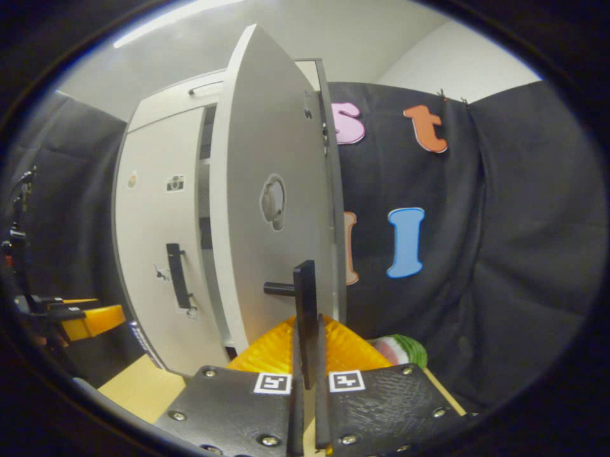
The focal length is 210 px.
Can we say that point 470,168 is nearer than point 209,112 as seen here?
No

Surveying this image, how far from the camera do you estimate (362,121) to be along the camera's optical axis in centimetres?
68.8

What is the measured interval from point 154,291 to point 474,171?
1.176 meters

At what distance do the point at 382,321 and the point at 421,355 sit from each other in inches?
11.43

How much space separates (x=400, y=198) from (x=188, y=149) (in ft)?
2.300

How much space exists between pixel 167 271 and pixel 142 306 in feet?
0.575

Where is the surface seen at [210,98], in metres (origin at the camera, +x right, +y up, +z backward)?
(-0.218, 0.343, -0.338)

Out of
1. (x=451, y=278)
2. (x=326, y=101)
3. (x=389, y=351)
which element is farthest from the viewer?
(x=451, y=278)

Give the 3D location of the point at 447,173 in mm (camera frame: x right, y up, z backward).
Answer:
(581, 260, -655)

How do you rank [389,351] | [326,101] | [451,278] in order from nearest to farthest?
[326,101] → [389,351] → [451,278]

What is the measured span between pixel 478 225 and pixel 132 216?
3.852 feet

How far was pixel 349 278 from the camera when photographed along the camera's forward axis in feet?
2.477

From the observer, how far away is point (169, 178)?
0.343 meters

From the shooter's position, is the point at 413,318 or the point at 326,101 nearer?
the point at 326,101

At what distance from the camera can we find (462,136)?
598 mm

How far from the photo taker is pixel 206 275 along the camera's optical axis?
36.0cm

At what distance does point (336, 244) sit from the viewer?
0.357m

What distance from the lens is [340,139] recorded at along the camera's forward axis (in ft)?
2.283

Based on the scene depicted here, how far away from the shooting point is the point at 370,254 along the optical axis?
73.9 centimetres

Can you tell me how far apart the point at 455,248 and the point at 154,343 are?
112.0 cm

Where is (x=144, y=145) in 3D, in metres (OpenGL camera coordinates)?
(-0.387, 0.231, -0.336)

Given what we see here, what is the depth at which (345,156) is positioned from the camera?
0.704 m
